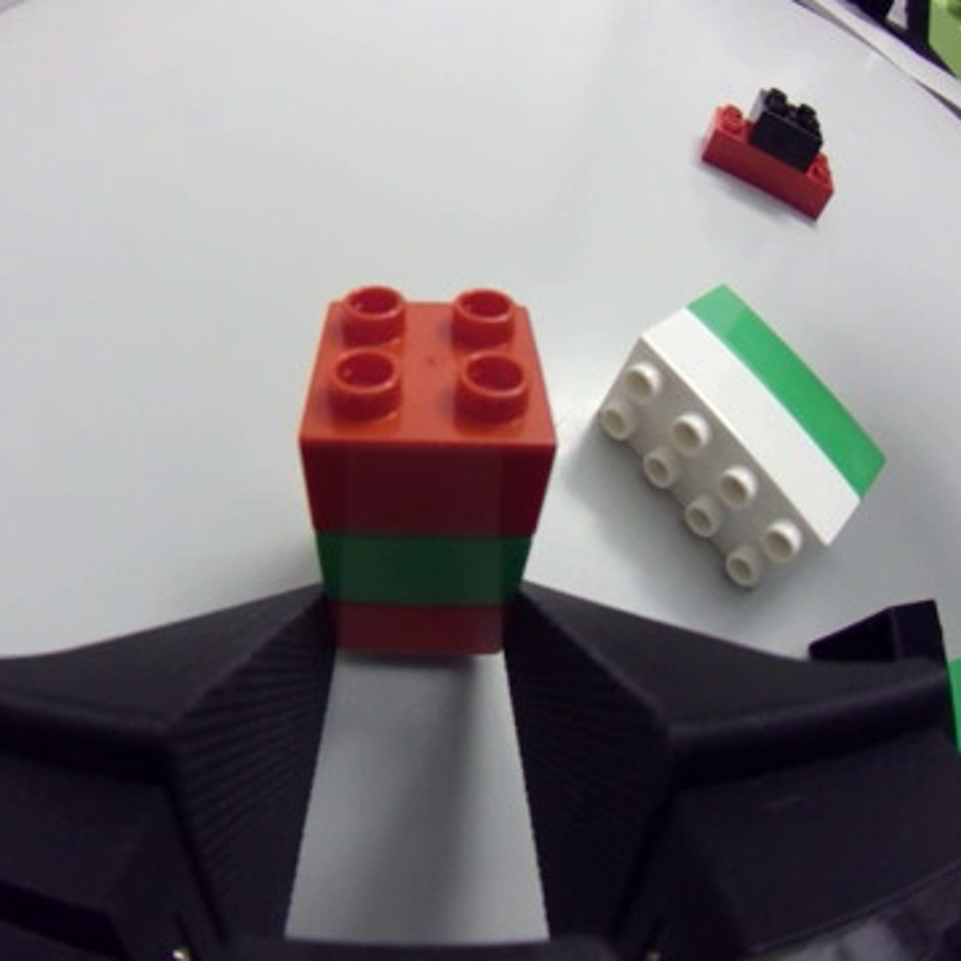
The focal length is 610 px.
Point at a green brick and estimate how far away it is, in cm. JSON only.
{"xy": [380, 569], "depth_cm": 9.2}
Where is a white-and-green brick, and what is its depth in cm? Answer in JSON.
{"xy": [730, 423], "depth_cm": 11.8}
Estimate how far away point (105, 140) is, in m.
0.206
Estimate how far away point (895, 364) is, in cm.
18.0
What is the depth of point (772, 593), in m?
0.131
